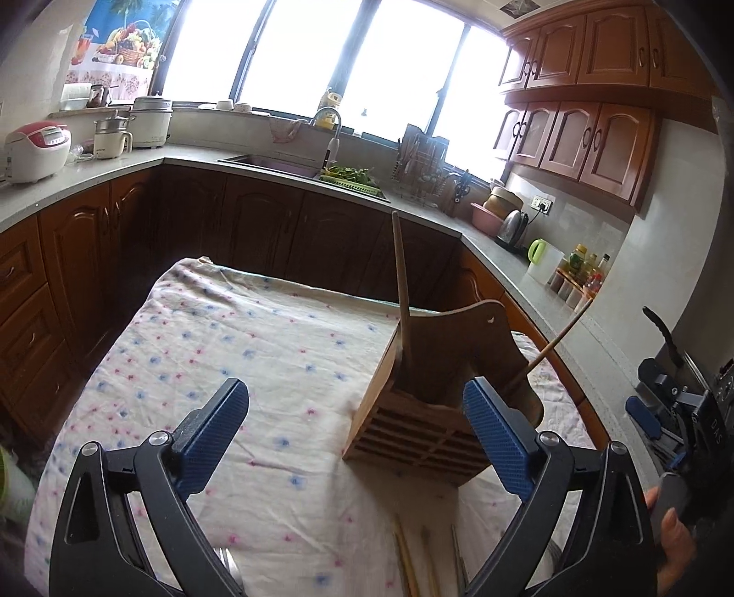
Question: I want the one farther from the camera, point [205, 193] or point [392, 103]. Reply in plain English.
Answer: Measured from the camera, the farther of point [205, 193] and point [392, 103] is point [392, 103].

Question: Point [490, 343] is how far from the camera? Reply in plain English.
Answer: Measured from the camera, point [490, 343] is 23.2 cm away.

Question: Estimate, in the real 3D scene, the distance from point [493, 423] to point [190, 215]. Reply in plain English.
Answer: The estimated distance from point [190, 215] to point [493, 423] is 138.5 cm.

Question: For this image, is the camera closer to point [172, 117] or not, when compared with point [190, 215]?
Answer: no

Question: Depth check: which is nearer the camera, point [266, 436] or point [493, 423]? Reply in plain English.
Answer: When point [266, 436] and point [493, 423] are compared by distance to the camera, the closer is point [493, 423].

